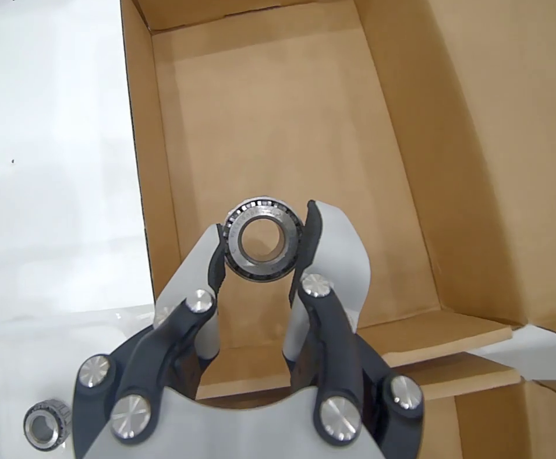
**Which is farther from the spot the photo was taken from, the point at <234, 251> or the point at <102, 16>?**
Of the two, the point at <234, 251> and the point at <102, 16>, the farther is the point at <102, 16>.

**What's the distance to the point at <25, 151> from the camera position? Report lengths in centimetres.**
The camera depth at the point at <25, 151> is 23.5 centimetres.

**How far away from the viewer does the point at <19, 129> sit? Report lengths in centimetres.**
Seen from the camera, the point at <19, 129> lies at a depth of 23.7 centimetres.

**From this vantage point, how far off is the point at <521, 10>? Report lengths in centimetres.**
Looking through the camera, the point at <521, 10> is about 17.4 centimetres away.

